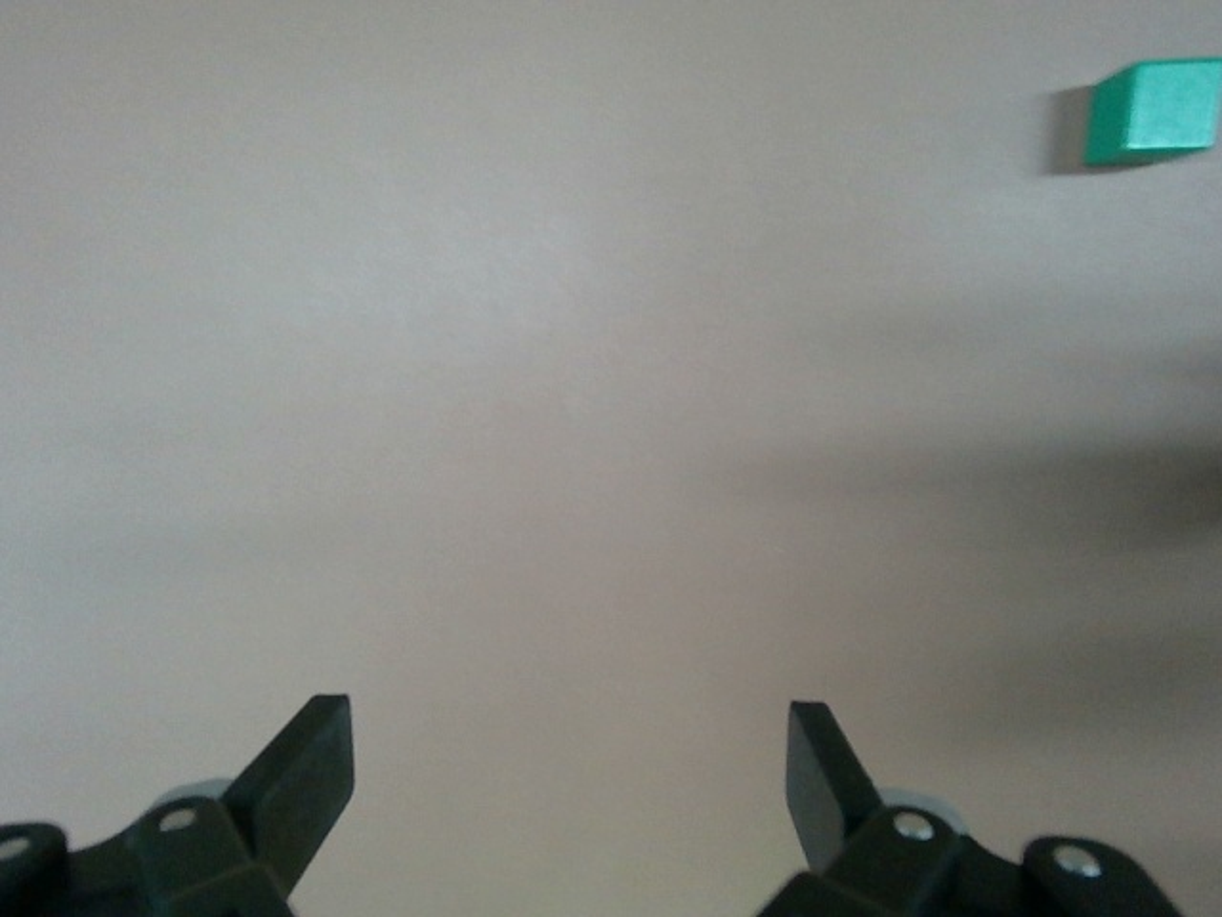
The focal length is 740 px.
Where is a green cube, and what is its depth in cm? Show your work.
Pixel: (1156, 109)
Edge pixels: (1151, 62), (1155, 159)
Size in the image = sqrt((1155 - 1151)^2 + (159 - 62)^2) = 97 px
True size: about 5.4 cm
Depth = focal length * true size / size in the image = 740 * 5.4 / 97 = 41.2 cm
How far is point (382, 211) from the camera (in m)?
0.54
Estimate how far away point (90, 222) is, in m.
0.57
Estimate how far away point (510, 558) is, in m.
0.59
